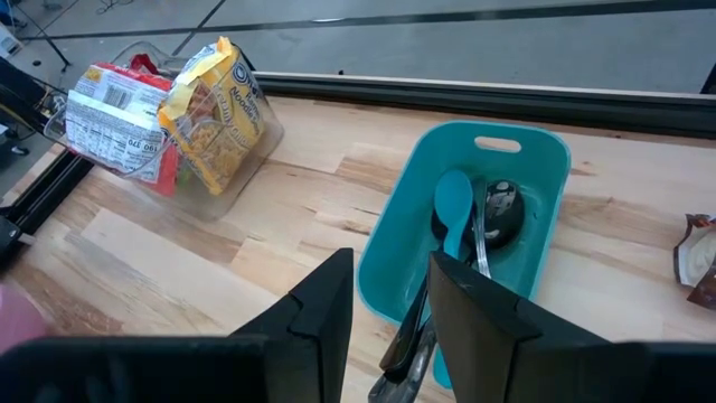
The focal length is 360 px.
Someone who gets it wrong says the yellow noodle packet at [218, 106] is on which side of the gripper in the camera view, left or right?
right

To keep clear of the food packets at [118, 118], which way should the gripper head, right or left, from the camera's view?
right

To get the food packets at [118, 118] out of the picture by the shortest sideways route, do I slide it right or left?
left

